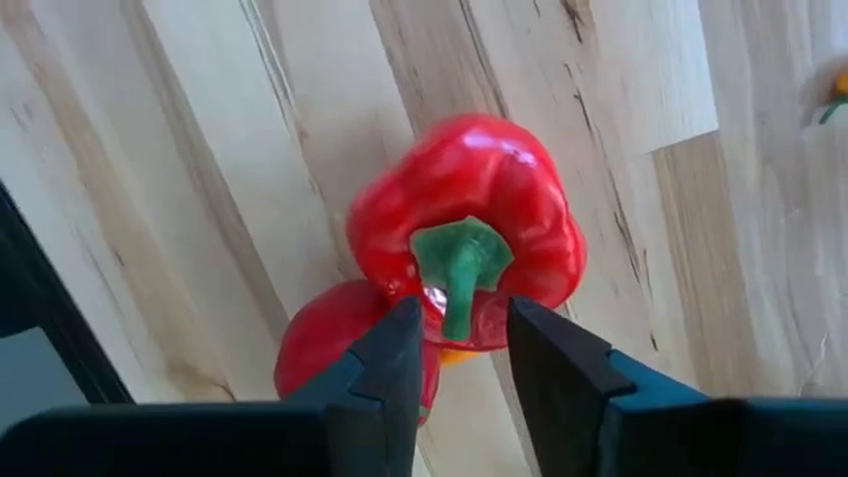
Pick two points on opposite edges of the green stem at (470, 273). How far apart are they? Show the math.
Real size ≈ 2.4 cm
Endpoints: (435, 288), (511, 256)
Size in pixels = √((511 - 435)² + (288 - 256)²) = 82 px
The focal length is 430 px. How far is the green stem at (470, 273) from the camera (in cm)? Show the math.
Depth = focal length × real size / size in pixels = 430 × 2.4 / 82 = 12.6 cm
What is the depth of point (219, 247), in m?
0.201
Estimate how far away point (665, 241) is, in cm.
20.6
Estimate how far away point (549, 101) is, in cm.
18.8
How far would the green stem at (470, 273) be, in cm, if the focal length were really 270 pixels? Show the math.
Depth = focal length × real size / size in pixels = 270 × 2.4 / 82 = 7.9 cm
